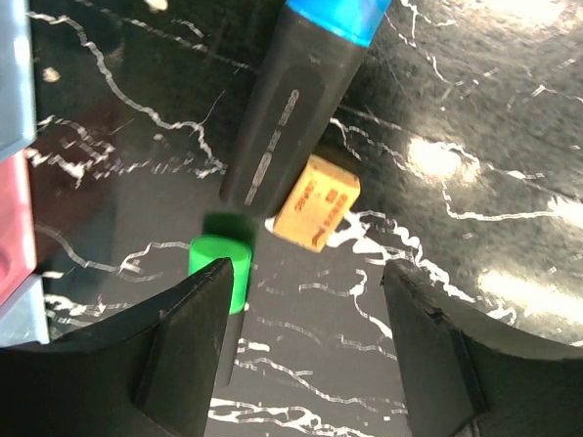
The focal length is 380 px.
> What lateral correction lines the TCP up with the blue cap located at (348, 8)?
1.1 centimeters to the right
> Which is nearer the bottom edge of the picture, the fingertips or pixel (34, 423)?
pixel (34, 423)
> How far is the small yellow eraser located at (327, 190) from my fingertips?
3.2 centimeters
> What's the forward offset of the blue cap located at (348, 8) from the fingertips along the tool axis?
2.6 centimeters
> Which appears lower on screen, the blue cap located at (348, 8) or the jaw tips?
the jaw tips
